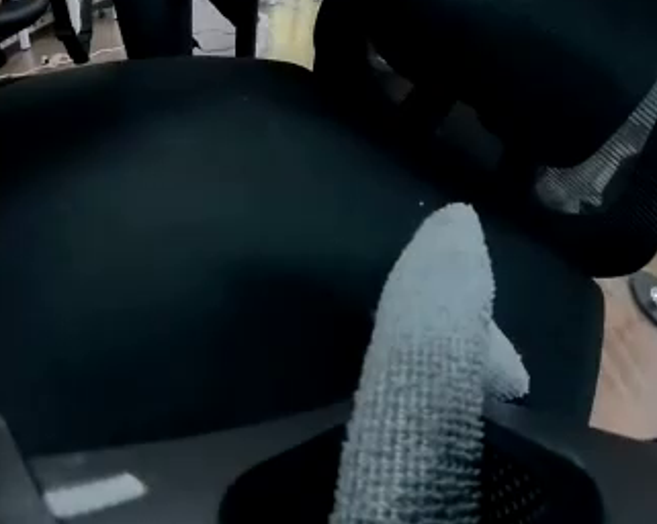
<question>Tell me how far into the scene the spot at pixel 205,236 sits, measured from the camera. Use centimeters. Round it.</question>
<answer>roughly 16 cm</answer>
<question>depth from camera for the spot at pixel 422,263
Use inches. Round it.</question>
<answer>roughly 4 in</answer>
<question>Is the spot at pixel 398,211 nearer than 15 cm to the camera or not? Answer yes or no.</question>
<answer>no</answer>
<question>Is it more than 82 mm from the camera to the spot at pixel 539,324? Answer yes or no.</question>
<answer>yes</answer>
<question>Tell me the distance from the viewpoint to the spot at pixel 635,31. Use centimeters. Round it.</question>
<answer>roughly 12 cm</answer>
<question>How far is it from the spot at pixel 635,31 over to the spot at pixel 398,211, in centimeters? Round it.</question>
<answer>roughly 25 cm</answer>
